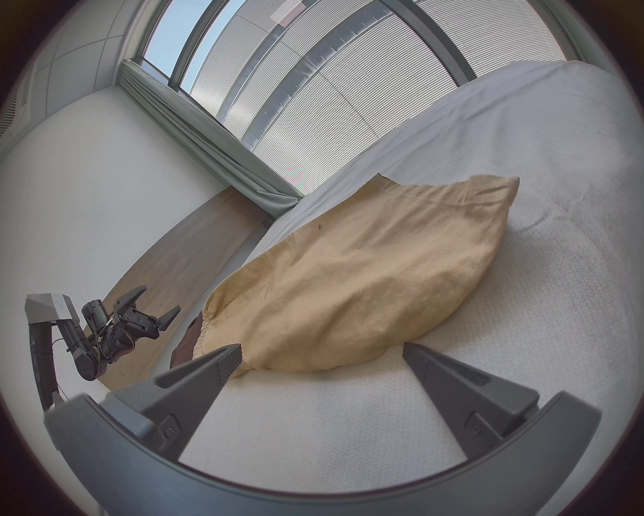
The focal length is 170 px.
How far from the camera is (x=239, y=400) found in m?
0.151

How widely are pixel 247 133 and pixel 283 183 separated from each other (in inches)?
18.14

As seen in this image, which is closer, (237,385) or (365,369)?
(365,369)

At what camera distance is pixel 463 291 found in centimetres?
6.6

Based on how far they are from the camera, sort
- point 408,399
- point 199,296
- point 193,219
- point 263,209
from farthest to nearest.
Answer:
point 263,209
point 193,219
point 199,296
point 408,399

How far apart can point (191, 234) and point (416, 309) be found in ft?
3.890

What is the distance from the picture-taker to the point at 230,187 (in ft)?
3.956

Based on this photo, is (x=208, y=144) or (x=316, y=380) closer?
(x=316, y=380)

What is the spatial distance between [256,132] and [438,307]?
54.74 inches

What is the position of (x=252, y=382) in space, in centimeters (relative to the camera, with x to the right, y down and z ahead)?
(-7.5, 13.6, 16.0)

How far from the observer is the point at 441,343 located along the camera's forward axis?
2.84 inches

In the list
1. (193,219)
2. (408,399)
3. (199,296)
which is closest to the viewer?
(408,399)

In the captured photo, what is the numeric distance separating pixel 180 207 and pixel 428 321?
133.6 cm

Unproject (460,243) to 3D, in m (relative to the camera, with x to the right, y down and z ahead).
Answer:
(0.078, -0.009, 0.081)

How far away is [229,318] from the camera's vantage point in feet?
0.950

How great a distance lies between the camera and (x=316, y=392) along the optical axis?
0.341 ft

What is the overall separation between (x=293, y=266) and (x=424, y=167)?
0.242m

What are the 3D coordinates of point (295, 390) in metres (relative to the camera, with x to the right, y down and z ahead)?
(-0.020, 0.105, 0.117)

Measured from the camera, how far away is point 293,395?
115 millimetres

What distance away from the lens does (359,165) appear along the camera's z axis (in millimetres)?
599

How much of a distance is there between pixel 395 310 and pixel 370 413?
5.9 cm

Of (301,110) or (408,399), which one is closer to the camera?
(408,399)

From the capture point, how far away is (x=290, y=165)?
1117 mm
